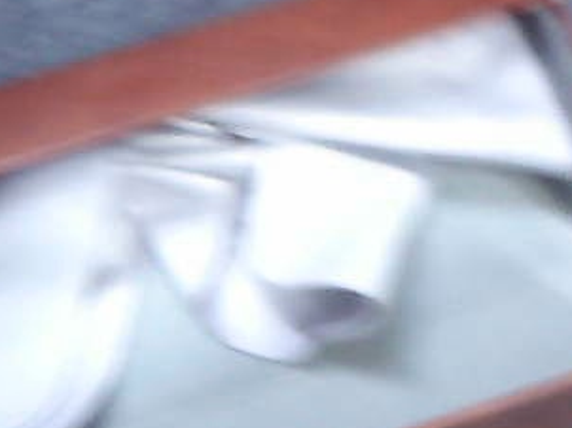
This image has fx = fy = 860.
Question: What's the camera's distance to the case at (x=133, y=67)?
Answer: Approx. 15.7 cm.

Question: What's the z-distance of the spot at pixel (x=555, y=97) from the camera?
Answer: Approx. 16.2 cm.

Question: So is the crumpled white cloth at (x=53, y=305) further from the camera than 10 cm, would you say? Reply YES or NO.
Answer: YES.

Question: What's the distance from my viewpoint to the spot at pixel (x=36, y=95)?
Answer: Approx. 15.4 cm.

